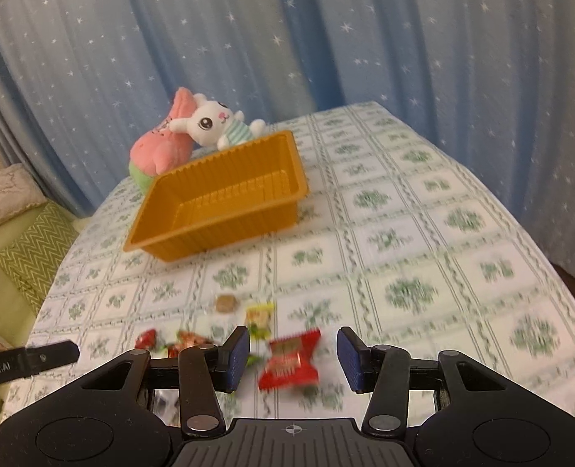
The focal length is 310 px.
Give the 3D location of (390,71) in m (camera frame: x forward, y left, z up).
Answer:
(0.733, -0.274, 0.449)

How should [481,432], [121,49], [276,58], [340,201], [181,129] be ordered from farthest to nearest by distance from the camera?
[121,49] > [276,58] > [181,129] > [340,201] > [481,432]

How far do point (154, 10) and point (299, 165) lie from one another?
80.3 centimetres

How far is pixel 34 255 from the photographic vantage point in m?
0.999

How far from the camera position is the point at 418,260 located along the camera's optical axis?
1.045ft

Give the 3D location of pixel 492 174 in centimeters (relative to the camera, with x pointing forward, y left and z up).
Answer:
(80.9, -63.6, 19.7)

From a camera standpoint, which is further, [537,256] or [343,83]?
[343,83]

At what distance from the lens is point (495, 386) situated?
0.061 metres

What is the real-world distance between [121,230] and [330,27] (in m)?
0.727

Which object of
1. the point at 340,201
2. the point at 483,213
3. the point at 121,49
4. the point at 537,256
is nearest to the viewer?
the point at 537,256

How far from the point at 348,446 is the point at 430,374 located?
44 mm

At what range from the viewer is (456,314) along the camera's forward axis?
25.3 cm

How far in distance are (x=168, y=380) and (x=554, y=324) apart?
310 millimetres

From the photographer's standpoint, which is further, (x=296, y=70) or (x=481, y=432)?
(x=296, y=70)

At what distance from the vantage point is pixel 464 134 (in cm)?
79.1

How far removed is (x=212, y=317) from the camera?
34.1 centimetres

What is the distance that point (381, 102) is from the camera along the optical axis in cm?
80.1

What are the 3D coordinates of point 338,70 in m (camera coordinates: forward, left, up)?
(0.780, -0.139, 0.462)

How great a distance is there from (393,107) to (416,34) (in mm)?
236

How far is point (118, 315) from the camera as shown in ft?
1.285

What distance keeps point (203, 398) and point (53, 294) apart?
62.5cm

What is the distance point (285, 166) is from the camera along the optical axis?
0.538 meters

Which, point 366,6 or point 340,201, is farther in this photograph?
point 366,6
